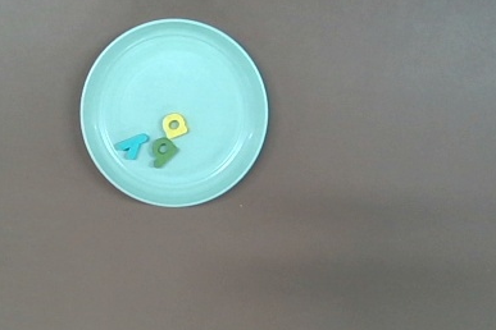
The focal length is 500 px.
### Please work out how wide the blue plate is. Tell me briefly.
19.7 cm, roughly.

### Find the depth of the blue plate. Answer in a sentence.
I'd estimate 53.3 cm.

